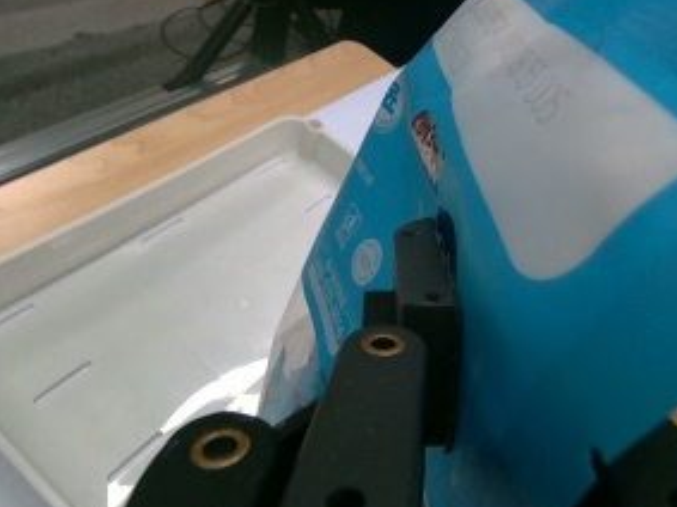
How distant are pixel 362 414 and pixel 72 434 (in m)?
0.30

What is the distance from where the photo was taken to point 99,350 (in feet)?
1.11

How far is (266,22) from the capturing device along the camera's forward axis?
1615 mm

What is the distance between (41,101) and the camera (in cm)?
139.0

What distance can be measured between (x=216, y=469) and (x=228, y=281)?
339 millimetres

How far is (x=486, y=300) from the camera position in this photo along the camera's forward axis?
0.08m

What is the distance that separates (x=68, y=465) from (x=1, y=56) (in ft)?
4.97

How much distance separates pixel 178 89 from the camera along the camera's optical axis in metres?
1.54

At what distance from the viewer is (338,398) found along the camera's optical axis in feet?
0.21

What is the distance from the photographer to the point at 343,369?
6.8cm

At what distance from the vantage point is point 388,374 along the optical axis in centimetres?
6.7

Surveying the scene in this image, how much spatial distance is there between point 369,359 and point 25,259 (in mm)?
325

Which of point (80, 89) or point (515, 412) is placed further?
point (80, 89)

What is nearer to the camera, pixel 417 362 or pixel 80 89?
pixel 417 362

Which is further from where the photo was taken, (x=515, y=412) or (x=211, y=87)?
(x=211, y=87)

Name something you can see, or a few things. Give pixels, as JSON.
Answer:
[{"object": "blue bag", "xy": [623, 209]}]

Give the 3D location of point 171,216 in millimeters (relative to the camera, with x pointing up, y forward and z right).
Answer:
(28, 411, -127)

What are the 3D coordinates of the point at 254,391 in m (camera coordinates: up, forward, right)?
(-0.090, 0.344, -0.053)
